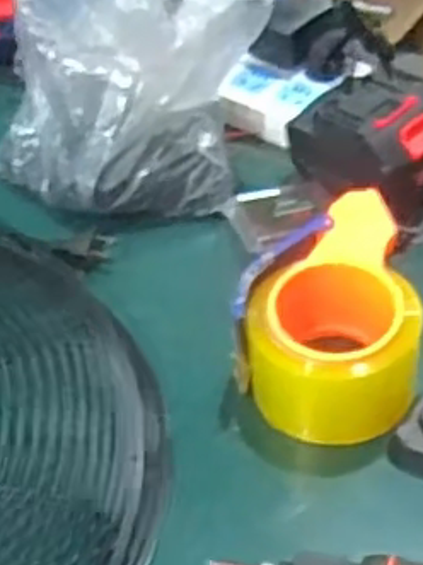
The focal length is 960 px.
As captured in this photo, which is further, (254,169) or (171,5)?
(254,169)

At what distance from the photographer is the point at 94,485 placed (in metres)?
0.55

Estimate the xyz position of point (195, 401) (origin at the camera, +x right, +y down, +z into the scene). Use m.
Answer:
(-0.010, 0.076, 0.606)

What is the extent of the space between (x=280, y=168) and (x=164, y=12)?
0.489 feet

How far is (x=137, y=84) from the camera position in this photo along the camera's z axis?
2.357ft

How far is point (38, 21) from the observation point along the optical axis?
0.72 metres

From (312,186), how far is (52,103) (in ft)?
0.68

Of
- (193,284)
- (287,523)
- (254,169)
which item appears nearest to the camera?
(287,523)

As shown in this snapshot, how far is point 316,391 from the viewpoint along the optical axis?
57.2 cm

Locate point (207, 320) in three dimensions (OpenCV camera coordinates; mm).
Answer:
(-3, 26, 661)

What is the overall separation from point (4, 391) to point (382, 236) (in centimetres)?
25.5

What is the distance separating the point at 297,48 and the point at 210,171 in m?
0.14

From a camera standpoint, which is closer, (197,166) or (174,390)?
(174,390)

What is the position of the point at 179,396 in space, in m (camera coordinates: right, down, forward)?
(-0.020, 0.073, 0.609)

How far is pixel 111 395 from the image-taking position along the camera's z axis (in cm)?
61.0

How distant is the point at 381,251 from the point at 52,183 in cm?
27.9

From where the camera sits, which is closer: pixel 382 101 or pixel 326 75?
pixel 382 101

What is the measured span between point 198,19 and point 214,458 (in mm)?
317

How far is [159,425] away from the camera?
590 mm

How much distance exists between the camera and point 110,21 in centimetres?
71.8

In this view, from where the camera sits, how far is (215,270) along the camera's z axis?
2.294ft

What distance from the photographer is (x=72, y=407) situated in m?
0.60

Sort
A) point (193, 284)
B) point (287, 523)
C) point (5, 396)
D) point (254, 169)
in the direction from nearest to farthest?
point (287, 523), point (5, 396), point (193, 284), point (254, 169)
